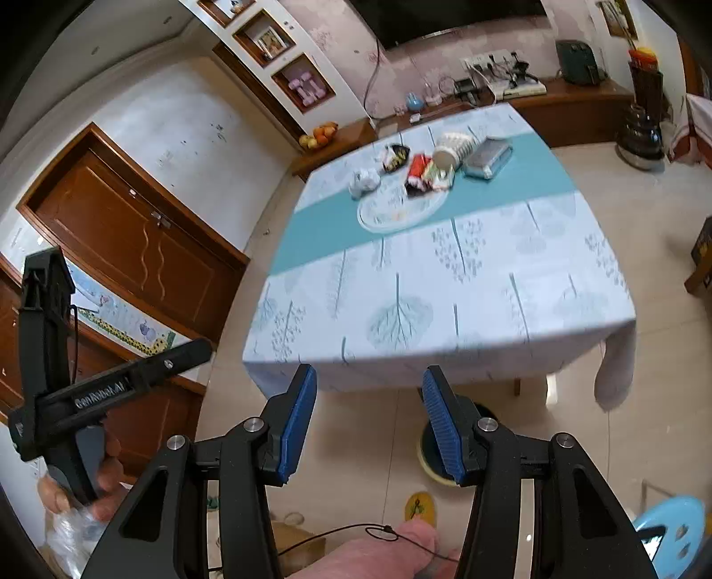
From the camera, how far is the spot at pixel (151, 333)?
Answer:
approximately 154.1 cm
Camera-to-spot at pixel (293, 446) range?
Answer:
approximately 7.5 cm
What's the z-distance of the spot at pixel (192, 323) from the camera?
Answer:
approximately 200.8 cm
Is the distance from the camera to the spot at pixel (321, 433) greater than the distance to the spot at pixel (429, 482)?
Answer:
yes
